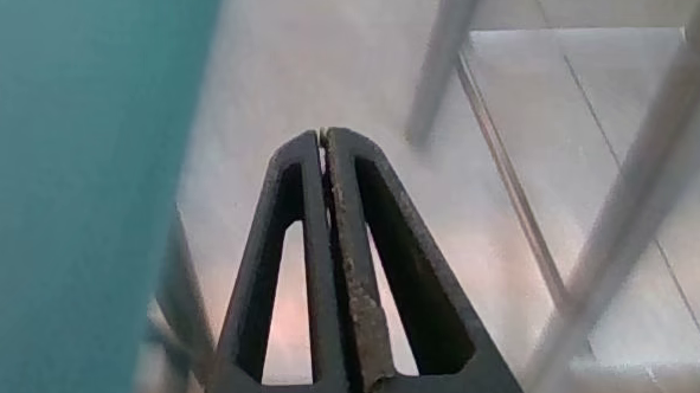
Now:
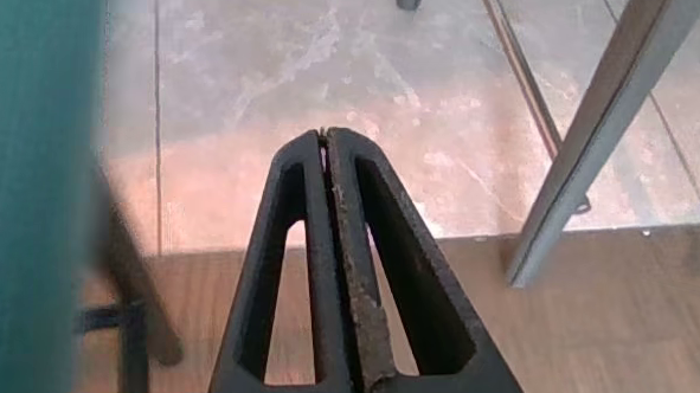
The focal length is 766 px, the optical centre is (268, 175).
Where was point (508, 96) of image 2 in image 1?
[511, 234]
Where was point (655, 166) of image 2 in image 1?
[658, 306]
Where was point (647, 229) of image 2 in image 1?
[652, 372]
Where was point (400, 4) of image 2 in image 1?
[408, 137]
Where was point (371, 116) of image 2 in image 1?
hidden
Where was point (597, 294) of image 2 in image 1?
out of view
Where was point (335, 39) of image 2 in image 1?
hidden
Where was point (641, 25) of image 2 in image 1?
[631, 190]
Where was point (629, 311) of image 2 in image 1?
out of view
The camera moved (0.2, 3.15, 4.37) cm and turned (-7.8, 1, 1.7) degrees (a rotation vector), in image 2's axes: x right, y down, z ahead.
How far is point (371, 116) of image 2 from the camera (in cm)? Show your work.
Match in image 1: hidden, so can't triangulate
Estimated depth ~ 92.1 cm
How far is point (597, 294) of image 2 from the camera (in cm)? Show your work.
Match in image 1: out of view, so can't triangulate
Estimated depth ~ 80.3 cm
